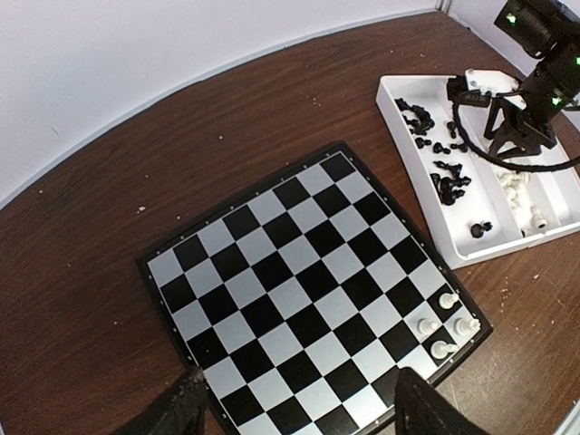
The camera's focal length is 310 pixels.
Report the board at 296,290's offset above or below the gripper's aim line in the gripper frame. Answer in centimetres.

down by 8.9

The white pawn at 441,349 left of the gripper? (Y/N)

N

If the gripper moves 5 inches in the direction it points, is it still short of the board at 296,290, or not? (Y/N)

Y

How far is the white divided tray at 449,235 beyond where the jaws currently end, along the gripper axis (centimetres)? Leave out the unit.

19.5

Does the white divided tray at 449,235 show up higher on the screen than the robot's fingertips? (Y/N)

Y

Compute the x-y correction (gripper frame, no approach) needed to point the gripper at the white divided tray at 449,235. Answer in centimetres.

right by 15.1 / down by 3.9

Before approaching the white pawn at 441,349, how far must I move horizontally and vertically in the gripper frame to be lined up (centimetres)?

right by 13.6 / down by 12.7

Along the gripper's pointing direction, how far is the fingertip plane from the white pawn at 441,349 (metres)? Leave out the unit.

0.124

